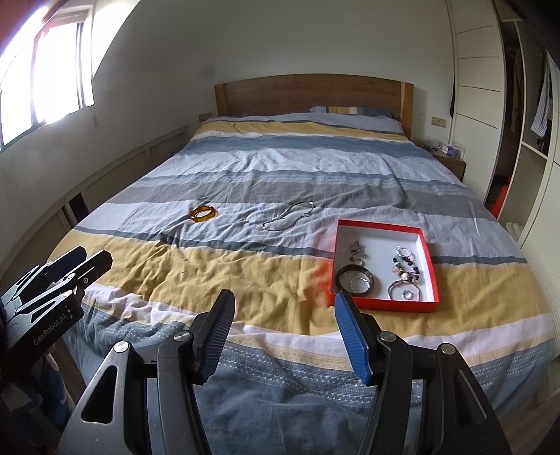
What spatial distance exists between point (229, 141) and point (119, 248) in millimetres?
1101

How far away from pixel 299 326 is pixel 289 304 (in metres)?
0.042

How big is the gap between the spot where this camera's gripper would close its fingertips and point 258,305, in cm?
24.4

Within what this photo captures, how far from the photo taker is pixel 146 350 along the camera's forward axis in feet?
0.223

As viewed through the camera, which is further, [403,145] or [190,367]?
[403,145]

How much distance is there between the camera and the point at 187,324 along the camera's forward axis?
0.948 ft

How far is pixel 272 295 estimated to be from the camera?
0.368m

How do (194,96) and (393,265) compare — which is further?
(194,96)

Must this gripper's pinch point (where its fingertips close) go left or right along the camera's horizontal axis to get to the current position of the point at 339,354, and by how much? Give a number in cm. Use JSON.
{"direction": "right", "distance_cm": 7.5}

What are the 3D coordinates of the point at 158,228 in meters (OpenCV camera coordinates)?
(-0.368, -0.031, 0.553)

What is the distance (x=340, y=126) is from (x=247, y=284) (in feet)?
4.798

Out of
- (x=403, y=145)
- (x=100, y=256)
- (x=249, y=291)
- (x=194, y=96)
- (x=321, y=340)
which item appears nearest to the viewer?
(x=100, y=256)

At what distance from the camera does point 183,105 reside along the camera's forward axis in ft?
6.053

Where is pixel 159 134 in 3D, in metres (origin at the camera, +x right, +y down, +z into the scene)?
(-1.208, -1.004, 1.650)

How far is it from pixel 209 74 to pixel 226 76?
0.204m

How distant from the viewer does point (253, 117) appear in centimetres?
157.9

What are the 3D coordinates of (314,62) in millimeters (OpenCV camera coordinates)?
(263, -1555, 1426)

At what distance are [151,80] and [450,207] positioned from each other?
234.2 cm

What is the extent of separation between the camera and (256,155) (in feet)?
3.371

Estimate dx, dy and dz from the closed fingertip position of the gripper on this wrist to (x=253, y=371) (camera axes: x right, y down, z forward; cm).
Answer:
(-4.2, 13.6, 11.2)

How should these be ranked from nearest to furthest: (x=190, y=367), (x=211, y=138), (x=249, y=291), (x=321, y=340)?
(x=190, y=367)
(x=321, y=340)
(x=249, y=291)
(x=211, y=138)

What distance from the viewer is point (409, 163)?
870 millimetres

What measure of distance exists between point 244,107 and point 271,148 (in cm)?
106.6

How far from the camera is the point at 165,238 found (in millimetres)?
516

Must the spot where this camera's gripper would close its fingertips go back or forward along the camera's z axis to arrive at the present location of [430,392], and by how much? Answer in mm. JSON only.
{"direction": "back", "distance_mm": 80}

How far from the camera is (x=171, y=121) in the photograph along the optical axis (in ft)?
5.794

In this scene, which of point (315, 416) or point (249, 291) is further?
point (249, 291)
